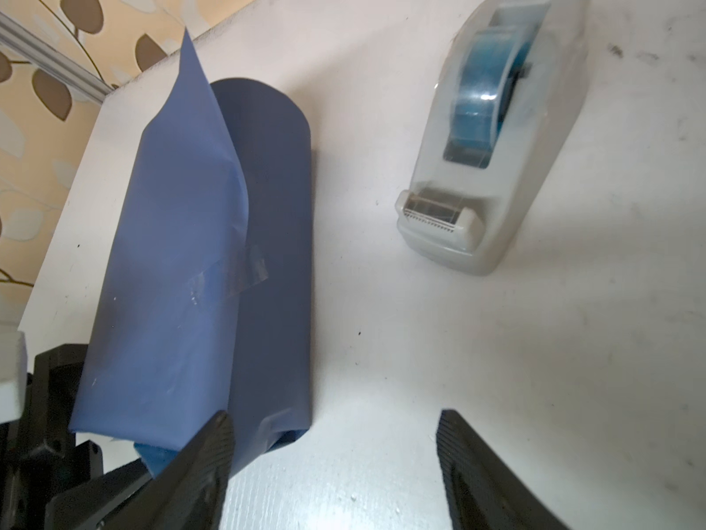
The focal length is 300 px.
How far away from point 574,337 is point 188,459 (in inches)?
6.02

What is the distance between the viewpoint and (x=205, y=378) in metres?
0.137

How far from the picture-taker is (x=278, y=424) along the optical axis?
0.521 feet

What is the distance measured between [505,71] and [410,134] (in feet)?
0.291

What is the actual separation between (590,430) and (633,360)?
3.2cm

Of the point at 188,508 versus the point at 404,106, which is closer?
the point at 188,508

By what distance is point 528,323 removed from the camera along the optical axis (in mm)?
146

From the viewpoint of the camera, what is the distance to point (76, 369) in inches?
7.84

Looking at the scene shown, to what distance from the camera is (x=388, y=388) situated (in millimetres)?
169

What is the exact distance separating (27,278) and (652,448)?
2.821 ft

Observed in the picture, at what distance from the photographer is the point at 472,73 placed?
0.124m

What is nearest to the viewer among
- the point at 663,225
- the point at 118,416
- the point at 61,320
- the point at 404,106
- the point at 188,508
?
the point at 188,508

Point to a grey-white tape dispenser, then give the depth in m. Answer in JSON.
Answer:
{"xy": [493, 151], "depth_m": 0.135}

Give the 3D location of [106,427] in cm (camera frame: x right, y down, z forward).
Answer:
(-13.4, 8.2, 15.4)

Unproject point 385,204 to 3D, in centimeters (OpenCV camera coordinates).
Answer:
(2.1, -3.8, 19.7)

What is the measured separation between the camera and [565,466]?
12.9 centimetres

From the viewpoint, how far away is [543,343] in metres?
0.141

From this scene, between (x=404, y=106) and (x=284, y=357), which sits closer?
(x=284, y=357)
